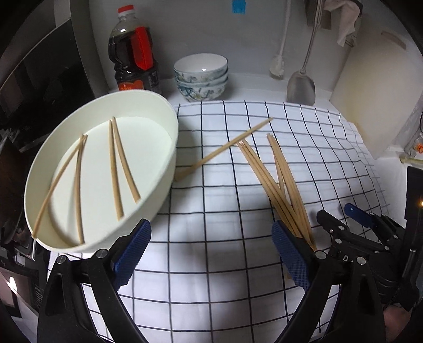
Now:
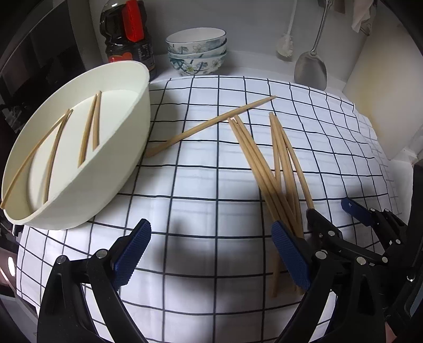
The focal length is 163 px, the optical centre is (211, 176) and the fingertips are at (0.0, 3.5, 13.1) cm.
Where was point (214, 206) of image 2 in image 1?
[238, 216]
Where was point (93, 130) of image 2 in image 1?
[119, 155]
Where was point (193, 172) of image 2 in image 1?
[217, 191]
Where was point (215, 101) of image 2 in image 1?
[224, 127]
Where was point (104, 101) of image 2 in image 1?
[121, 127]
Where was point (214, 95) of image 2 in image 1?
[222, 120]
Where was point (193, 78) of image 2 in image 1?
[201, 104]
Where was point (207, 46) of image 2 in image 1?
[213, 76]
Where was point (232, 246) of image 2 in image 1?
[255, 244]
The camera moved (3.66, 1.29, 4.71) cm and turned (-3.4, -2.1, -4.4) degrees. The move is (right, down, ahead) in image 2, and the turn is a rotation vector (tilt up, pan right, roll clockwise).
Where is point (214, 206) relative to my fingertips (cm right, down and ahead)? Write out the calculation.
In image 1: (238, 216)
Lens distortion: small
Corrected for the turn = (238, 216) rotated by (3.4, 2.1, 4.4) degrees = (241, 208)
Parallax in x = 241 - 214 = 27 px
Pixels from centre = 241 - 211 = 30 px
Depth = (focal length * move right - pixels from centre * move ahead) / parallax = (163 * 3.66 - 30 * 4.71) / 27 = (596.58 - 141.3) / 27 = 455.28 / 27 = 16.9 cm
Right of the camera = (x - centre x) * depth / focal length = (214 - 211) * 16.9 / 163 = 0.3 cm
Down from the camera = (y - centre y) * depth / focal length = (206 - 176) * 16.9 / 163 = 3.1 cm
From the fingertips = (right, down, depth) - fingertips = (0.3, 3.1, 16.9) - (0.0, 3.5, 13.1) = (0.3, -0.4, 3.8) cm
Between the fingers? no
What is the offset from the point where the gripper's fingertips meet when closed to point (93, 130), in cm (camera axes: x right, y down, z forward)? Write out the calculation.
In image 1: (119, 155)
Lens distortion: too large to triangulate
Estimated depth ≈ 18.2 cm
Right of the camera ≈ -17.0 cm
Down from the camera ≈ -6.7 cm
From the fingertips = (right, down, depth) - fingertips = (-17.0, -6.7, 18.2) - (0.0, 3.5, 13.1) = (-17.0, -10.2, 5.1) cm
Between the fingers? no
